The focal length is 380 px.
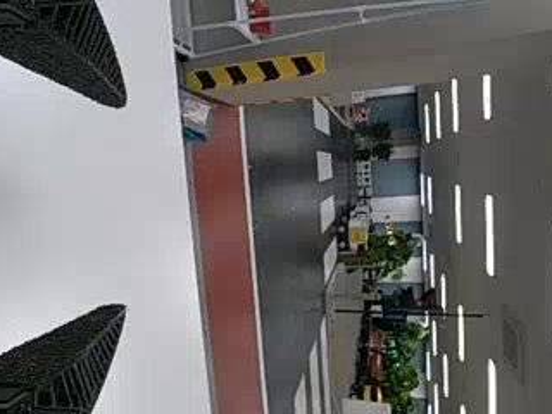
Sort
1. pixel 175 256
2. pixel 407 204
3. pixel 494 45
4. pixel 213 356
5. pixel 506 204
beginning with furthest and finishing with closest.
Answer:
1. pixel 407 204
2. pixel 506 204
3. pixel 213 356
4. pixel 494 45
5. pixel 175 256

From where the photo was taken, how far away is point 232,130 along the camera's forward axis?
3.02 metres

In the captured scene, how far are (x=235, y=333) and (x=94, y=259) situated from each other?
2.95 meters

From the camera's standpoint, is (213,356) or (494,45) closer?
(494,45)

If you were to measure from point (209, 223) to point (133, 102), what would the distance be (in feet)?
7.65

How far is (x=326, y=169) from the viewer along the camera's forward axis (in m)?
7.75

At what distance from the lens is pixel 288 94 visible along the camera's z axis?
2.55 meters

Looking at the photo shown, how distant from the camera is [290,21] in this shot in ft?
6.35

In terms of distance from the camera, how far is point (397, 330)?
39.246 ft

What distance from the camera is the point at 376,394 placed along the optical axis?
925.3cm

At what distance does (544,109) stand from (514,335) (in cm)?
292.7

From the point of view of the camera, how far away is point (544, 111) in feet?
12.59

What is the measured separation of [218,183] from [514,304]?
14.371 feet

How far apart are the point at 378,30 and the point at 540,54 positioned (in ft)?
3.08

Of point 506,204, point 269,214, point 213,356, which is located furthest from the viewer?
point 506,204

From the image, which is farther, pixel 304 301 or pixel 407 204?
pixel 407 204

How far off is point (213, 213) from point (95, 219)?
2.42 meters

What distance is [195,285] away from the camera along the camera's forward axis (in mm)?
508

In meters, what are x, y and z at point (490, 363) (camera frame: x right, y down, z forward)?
(3.374, 2.456, 5.826)

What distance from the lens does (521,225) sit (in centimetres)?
456.4

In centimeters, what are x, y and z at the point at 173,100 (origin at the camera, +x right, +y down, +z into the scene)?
(-13.0, -13.4, 47.0)

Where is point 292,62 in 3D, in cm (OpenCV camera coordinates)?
(8.7, -77.0, 199.0)

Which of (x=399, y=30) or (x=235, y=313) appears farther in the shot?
(x=235, y=313)
